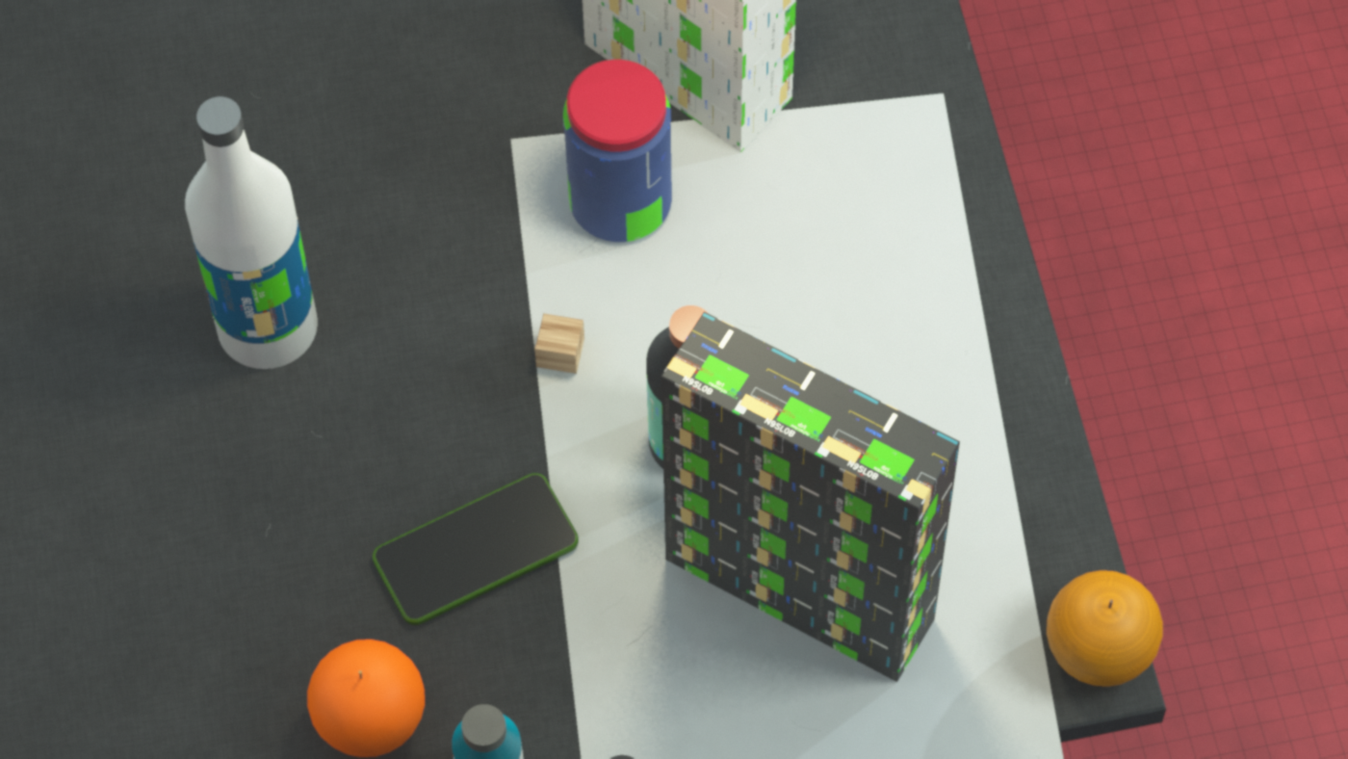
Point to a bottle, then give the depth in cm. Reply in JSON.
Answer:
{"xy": [248, 246], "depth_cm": 250.7}

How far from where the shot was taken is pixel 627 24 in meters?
2.722

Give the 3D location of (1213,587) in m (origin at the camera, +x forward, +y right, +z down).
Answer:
(3.450, 0.525, 0.202)

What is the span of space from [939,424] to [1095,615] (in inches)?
8.83

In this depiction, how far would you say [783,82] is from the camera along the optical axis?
8.978 ft

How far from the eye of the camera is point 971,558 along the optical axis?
2.593 m

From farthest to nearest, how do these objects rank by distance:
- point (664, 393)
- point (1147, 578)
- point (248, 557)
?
1. point (1147, 578)
2. point (248, 557)
3. point (664, 393)

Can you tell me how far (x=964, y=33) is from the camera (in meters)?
2.803

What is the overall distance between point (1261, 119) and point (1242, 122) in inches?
0.81

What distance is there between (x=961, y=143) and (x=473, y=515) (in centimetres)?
49.1

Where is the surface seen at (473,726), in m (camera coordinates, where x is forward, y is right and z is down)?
(2.420, -0.137, 0.237)

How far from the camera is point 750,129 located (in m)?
2.739

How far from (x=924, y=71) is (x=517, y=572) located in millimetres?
534

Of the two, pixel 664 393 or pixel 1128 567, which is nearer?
pixel 664 393

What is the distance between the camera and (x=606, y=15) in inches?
107.73

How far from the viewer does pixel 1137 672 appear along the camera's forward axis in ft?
8.230

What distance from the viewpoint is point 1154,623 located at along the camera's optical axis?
8.209 feet
